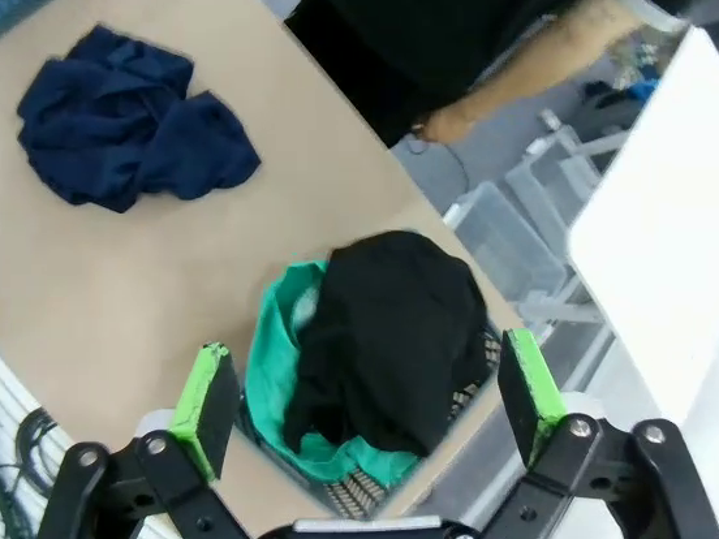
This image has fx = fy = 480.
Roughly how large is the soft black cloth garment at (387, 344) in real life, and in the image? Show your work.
Real span ~ 22.5 cm
Edges: (383, 449), (392, 232)
Span in pixels = sqrt((392 - 383)**2 + (449 - 232)**2) = 217 px
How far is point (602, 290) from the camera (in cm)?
85.1
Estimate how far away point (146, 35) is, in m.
0.557
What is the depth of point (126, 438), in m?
0.499
